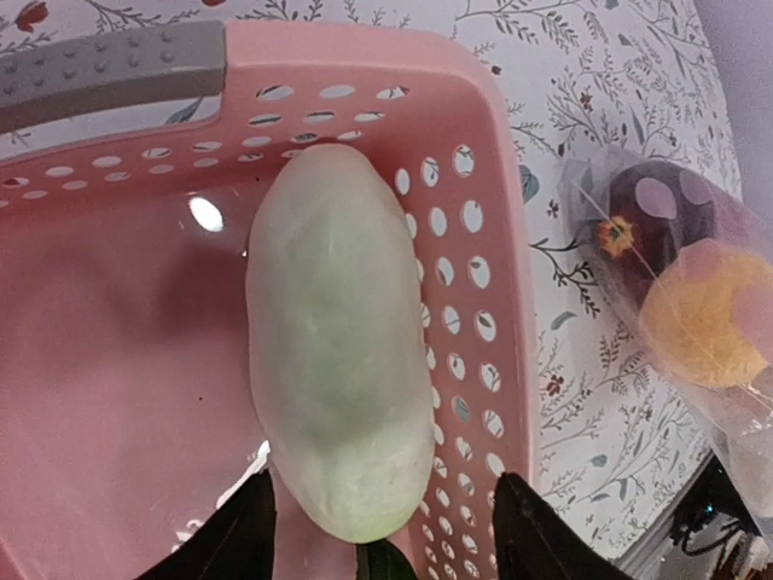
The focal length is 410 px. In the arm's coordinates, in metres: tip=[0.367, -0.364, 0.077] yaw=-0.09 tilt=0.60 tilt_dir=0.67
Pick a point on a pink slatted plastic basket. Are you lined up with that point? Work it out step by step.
Pink slatted plastic basket: pixel (129, 425)
Going straight down, the gripper lands at: (356, 465)
Error right in the picture: about -0.070 m
Error up in the picture: about -0.002 m
Picture right, in the arm's axes = (cos(yaw), sin(yaw)) = (cos(-0.09), sin(-0.09)) = (0.996, -0.090)
Picture up, in the arm's axes = (-sin(yaw), cos(yaw)) = (0.090, 0.996)
Move = error right * picture right + error up * picture up = -0.070 * (0.996, -0.090) + (-0.002) * (0.090, 0.996) = (-0.070, 0.004) m
New position = tip + move = (0.367, -0.364) + (-0.070, 0.004) = (0.297, -0.360) m
Distance to move = sqrt((-0.070)^2 + 0.004^2) = 0.070 m
Lined up (within 0.02 m)? 0.070 >= 0.02, so no
